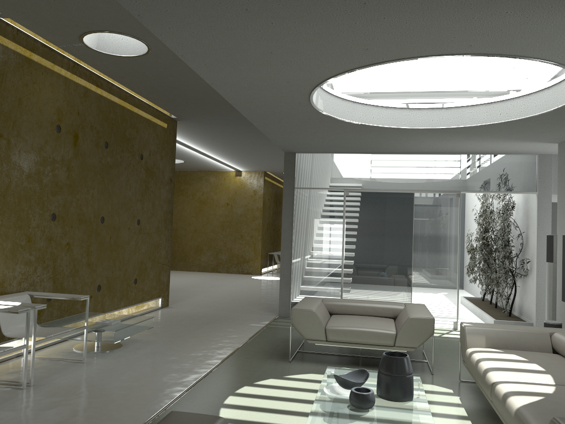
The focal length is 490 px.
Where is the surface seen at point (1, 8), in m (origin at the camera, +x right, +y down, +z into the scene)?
(-2.54, -1.84, 4.42)

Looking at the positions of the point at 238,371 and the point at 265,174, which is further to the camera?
the point at 265,174

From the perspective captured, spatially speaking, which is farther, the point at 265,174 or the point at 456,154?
the point at 265,174

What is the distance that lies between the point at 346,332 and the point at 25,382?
299cm

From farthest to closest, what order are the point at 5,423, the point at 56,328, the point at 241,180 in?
the point at 241,180, the point at 56,328, the point at 5,423

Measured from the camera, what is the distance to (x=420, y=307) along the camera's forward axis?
5.59m

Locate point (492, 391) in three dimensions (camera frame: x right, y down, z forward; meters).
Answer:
(1.43, 1.22, 3.31)

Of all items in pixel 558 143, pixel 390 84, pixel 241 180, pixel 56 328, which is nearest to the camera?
pixel 56 328

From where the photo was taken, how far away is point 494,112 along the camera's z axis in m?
5.53

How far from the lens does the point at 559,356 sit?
4.08 m

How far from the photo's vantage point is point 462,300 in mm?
10220

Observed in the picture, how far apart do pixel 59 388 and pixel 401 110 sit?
183 inches

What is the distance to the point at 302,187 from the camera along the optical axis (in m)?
7.98

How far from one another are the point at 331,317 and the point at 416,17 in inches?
142

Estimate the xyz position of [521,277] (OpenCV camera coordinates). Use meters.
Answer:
(3.79, 1.04, 7.78)

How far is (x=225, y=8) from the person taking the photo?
2.93 m

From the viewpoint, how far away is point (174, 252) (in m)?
16.0

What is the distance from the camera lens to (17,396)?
3.89 metres

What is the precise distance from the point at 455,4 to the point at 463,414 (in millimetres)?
2993

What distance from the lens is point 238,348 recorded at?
5709 millimetres

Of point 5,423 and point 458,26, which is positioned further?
point 5,423

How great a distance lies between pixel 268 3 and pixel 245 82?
1.55m

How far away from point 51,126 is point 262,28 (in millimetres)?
3300
